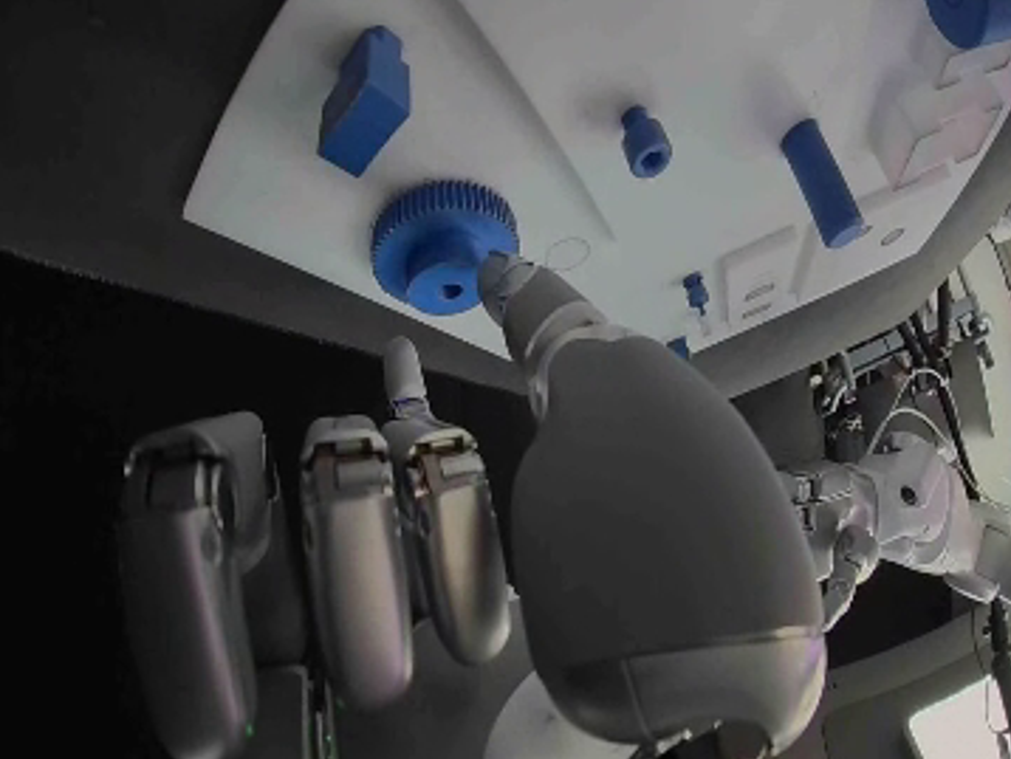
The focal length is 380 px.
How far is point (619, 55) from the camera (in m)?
0.080
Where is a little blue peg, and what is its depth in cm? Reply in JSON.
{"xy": [650, 136], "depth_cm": 9.0}
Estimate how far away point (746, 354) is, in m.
0.442
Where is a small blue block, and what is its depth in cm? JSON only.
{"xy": [360, 97], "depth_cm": 6.6}
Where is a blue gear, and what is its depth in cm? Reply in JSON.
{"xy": [441, 244], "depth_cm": 12.9}
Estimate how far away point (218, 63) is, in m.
0.070
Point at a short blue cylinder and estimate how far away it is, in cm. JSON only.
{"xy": [823, 181], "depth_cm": 9.8}
